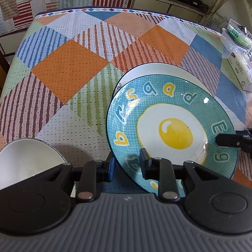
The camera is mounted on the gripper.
<question>Which object has the greater depth, the white bowl at pixel (x=24, y=159) or the spot at (x=165, y=61)?</question>
<answer>spot at (x=165, y=61)</answer>
<question>Which object has the greater depth, the white plate at pixel (x=154, y=70) or the spot at (x=173, y=199)?</question>
<answer>white plate at pixel (x=154, y=70)</answer>
<question>Which object has the greater depth, the tissue box at pixel (x=241, y=71) or the spot at (x=171, y=75)?</question>
<answer>tissue box at pixel (x=241, y=71)</answer>
<question>Which object has the greater depth, the spot at (x=171, y=174) or the basket at pixel (x=237, y=36)?</question>
<answer>basket at pixel (x=237, y=36)</answer>
<question>Which object has the greater depth, the spot at (x=71, y=162) or the spot at (x=174, y=41)?</question>
<answer>spot at (x=174, y=41)</answer>
<question>From this vantage point, how far off is the spot at (x=186, y=45) (centimeters)?</question>
<answer>36.0</answer>
